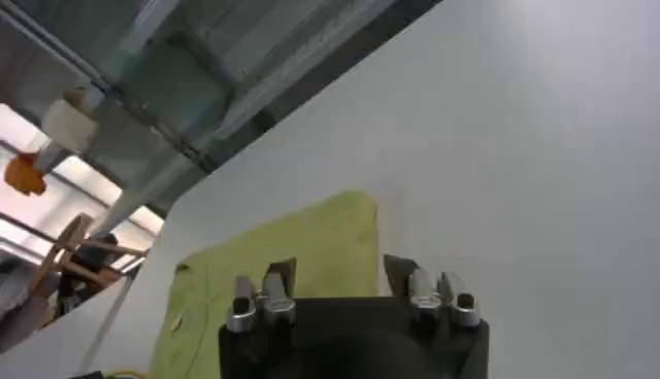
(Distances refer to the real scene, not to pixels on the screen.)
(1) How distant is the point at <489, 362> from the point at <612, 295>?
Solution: around 63mm
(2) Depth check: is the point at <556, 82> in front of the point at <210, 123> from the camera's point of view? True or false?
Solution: true
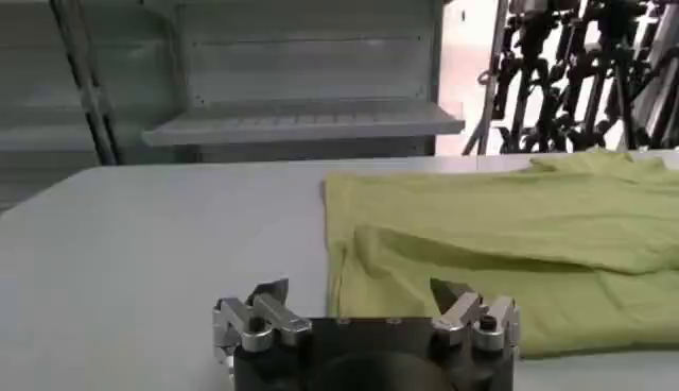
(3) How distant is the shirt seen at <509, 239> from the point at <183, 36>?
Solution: around 1273mm
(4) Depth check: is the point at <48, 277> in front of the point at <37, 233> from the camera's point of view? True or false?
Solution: true
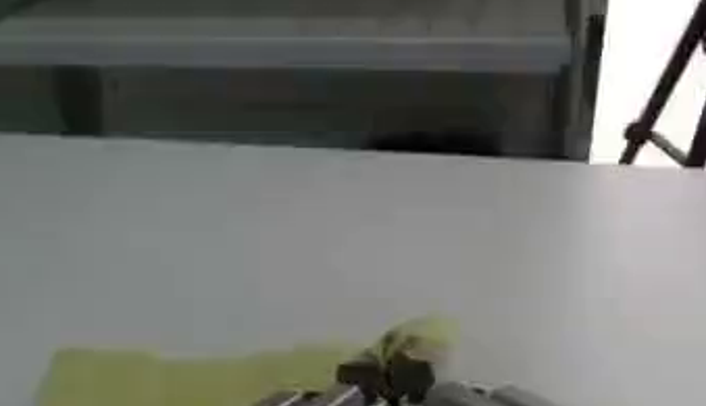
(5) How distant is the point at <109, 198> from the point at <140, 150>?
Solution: around 63mm
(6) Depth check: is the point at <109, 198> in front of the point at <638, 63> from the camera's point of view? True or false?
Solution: true
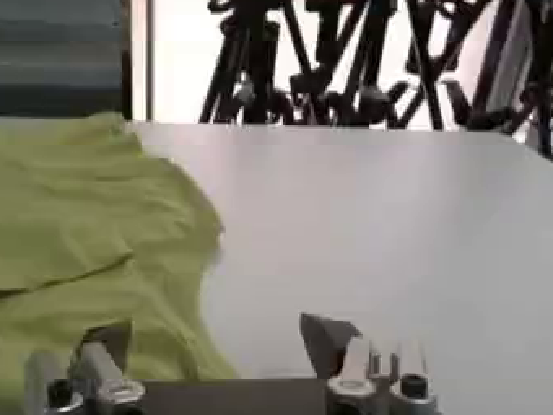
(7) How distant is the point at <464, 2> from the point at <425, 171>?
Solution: around 968mm
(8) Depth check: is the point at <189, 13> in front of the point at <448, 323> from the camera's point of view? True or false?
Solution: false
